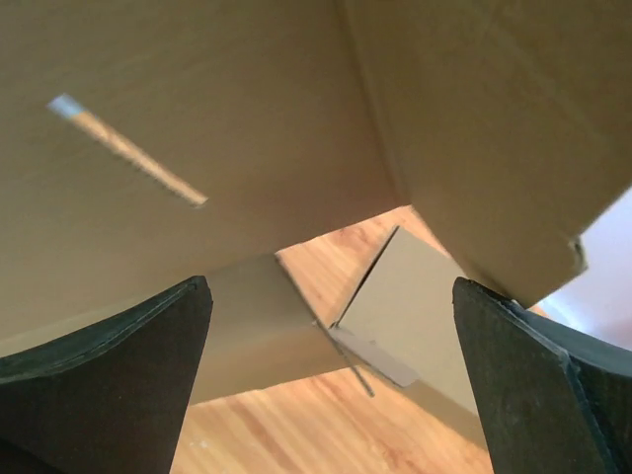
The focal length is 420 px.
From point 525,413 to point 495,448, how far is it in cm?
2.6

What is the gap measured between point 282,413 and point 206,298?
423mm

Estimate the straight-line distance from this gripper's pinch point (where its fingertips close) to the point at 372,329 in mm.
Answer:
397

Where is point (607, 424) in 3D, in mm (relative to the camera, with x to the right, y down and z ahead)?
(46, 29, 64)

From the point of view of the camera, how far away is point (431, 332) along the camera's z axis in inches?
21.23

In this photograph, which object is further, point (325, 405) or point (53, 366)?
point (325, 405)

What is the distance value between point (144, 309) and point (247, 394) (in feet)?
1.478

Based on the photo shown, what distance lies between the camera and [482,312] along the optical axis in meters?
0.121

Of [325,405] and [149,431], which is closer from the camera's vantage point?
[149,431]

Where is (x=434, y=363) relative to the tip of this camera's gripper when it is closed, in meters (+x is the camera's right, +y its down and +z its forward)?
(0.147, 0.140, 0.369)

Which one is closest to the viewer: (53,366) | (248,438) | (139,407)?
(53,366)

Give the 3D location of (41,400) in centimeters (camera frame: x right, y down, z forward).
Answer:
(-4.2, 2.5, 6.6)

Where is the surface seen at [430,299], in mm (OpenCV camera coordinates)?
(154, 84, 564)

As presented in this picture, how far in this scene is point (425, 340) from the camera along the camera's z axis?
1.747 feet

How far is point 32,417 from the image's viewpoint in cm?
6.4

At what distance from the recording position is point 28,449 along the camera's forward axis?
0.065m

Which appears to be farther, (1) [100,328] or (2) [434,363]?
(2) [434,363]

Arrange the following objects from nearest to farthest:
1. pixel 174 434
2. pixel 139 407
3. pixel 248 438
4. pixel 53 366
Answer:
pixel 53 366, pixel 139 407, pixel 174 434, pixel 248 438

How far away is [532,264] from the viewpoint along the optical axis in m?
0.101

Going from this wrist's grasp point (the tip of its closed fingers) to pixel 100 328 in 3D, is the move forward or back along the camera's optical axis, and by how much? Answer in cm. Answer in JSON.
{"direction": "back", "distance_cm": 5.1}

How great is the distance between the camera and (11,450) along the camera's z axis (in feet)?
0.207

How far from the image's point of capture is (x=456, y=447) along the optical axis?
0.535 m

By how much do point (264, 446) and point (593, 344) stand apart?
1.590 feet

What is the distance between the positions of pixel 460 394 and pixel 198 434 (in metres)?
0.313

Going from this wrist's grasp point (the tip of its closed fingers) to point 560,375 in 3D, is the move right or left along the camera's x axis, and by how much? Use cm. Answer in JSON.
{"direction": "right", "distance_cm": 4.5}

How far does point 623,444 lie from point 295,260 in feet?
1.885

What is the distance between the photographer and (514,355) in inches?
3.86
